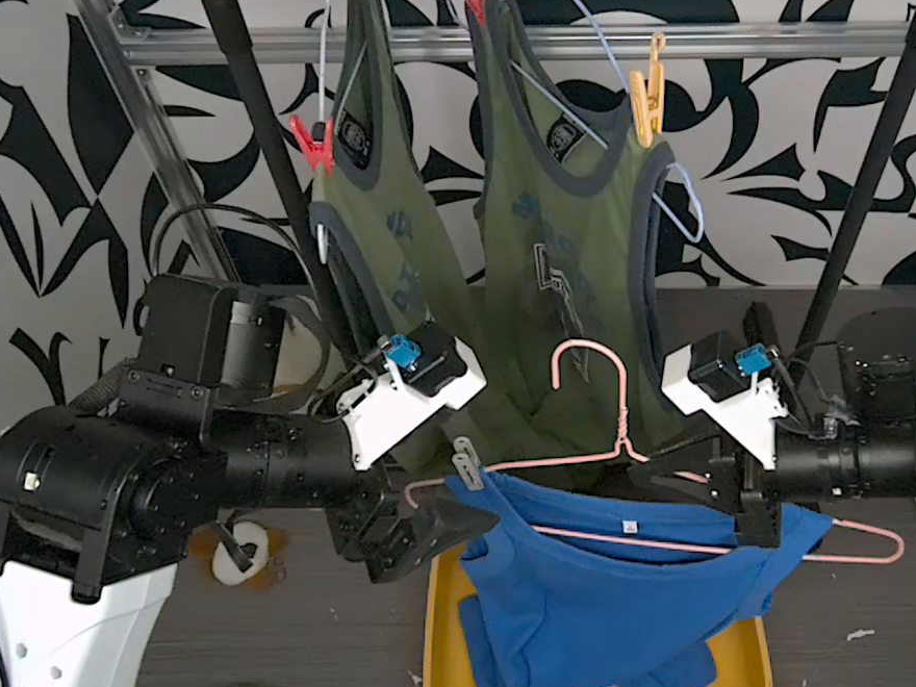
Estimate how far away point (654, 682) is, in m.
0.837
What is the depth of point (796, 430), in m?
0.545
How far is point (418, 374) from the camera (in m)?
0.440
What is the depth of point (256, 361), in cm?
42.5
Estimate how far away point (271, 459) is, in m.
0.438
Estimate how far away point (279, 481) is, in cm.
44.1
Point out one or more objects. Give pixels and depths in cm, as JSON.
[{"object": "blue wire hanger", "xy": [679, 195], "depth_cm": 116.2}]
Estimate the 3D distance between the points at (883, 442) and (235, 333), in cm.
38.0
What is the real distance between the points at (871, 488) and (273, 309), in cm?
36.7
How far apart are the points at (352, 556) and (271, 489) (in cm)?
7.2
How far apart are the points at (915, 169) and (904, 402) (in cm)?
79.3
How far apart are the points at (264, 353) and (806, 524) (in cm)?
38.4
